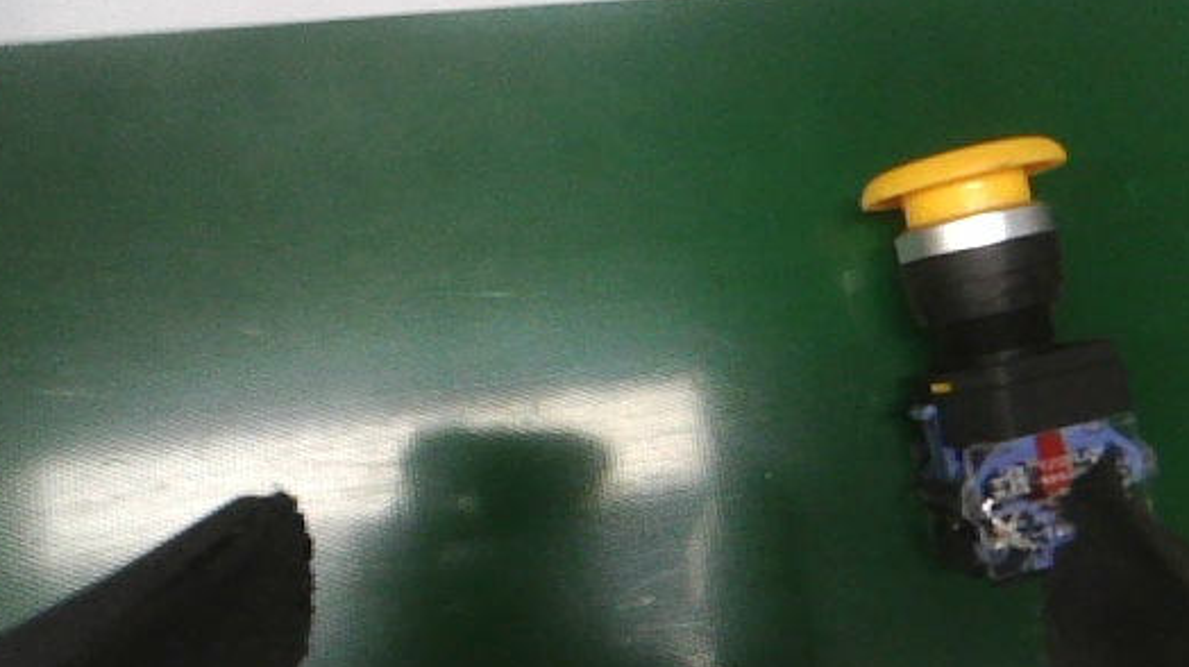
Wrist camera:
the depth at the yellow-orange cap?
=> 20.7 centimeters
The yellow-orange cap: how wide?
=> 1.2 centimeters
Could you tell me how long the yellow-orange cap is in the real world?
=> 3.9 centimeters
